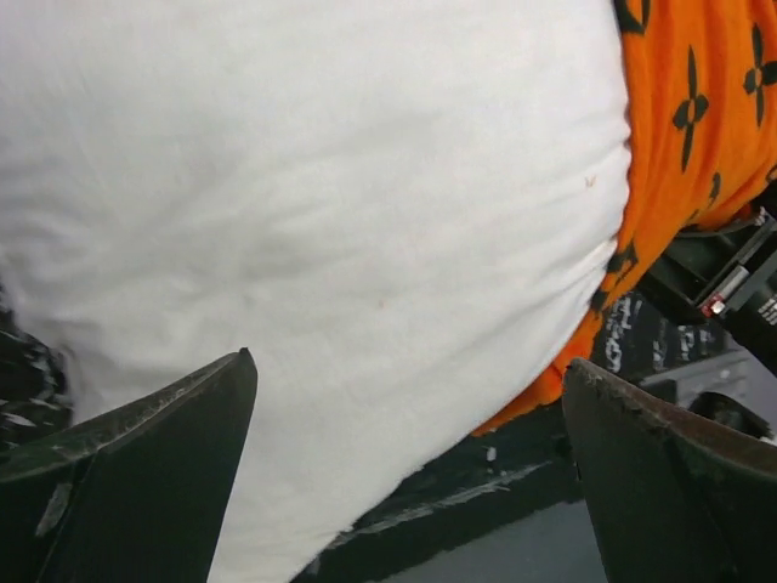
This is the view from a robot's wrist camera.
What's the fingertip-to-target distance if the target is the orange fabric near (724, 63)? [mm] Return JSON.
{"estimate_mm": 295}
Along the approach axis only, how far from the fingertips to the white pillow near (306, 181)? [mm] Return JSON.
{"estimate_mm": 83}
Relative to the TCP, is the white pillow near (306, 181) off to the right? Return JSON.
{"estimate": false}
